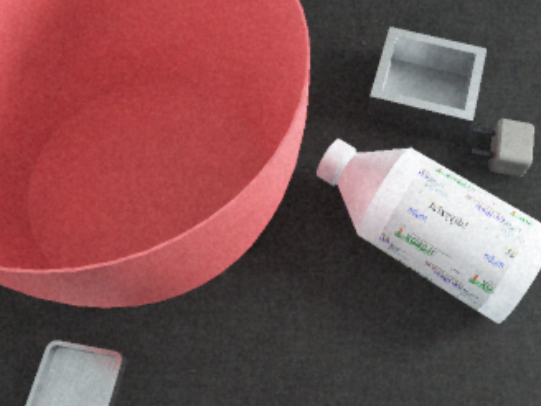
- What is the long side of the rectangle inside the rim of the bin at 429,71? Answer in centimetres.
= 6.2
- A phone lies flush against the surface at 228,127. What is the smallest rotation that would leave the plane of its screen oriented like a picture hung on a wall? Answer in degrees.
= 90
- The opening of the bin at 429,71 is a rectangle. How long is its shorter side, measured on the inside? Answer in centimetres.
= 5.3
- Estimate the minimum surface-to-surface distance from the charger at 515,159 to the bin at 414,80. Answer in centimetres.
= 0.4
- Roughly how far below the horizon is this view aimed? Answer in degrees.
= 66
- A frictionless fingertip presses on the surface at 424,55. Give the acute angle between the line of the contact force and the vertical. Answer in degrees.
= 90
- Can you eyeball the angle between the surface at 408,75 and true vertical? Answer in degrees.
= 90
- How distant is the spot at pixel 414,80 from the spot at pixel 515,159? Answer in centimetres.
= 10.4
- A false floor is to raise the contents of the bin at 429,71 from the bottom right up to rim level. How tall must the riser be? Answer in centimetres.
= 2.9
